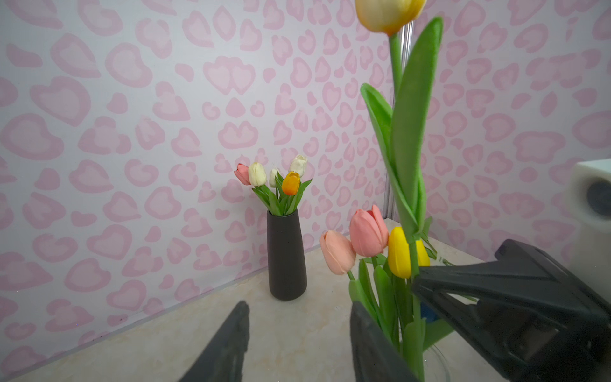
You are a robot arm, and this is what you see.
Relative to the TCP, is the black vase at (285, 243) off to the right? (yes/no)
no
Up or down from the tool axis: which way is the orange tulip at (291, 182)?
down
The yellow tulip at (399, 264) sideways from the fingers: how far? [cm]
right 9.3 cm
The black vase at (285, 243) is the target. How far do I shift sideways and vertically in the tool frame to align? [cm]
left 2.3 cm / down 22.5 cm
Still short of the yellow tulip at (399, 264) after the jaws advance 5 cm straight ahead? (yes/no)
yes
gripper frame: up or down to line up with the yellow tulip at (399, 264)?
down
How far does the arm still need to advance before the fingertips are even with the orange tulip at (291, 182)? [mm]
291 mm
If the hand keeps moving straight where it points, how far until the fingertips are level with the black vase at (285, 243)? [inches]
12.5 in
